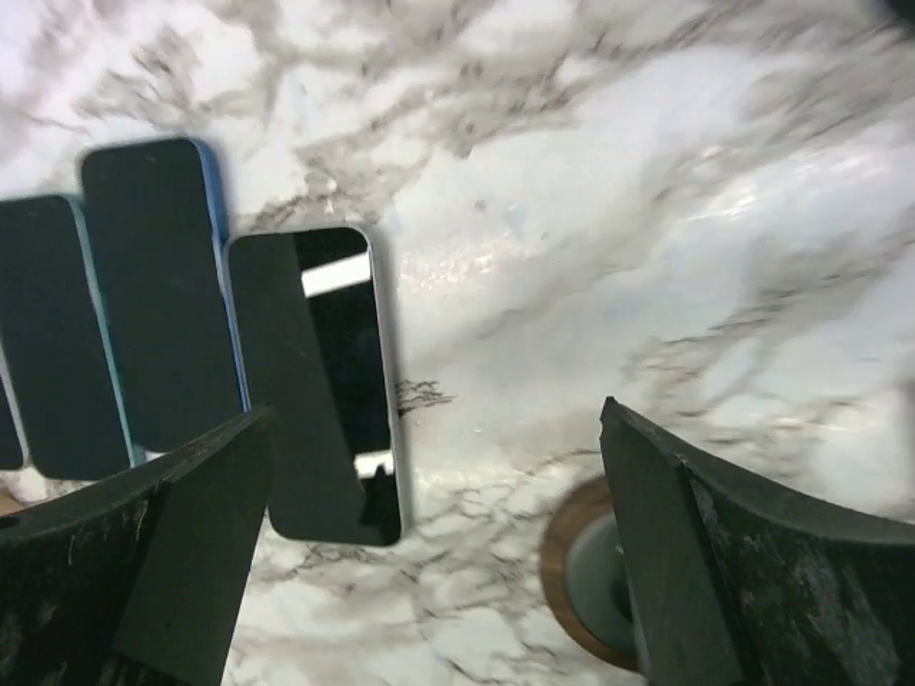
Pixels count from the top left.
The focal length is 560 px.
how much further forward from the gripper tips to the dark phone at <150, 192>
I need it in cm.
13cm
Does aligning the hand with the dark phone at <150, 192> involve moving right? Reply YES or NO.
NO
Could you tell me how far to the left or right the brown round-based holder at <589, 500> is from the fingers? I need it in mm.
right 59mm
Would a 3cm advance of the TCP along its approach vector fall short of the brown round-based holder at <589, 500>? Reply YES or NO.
NO
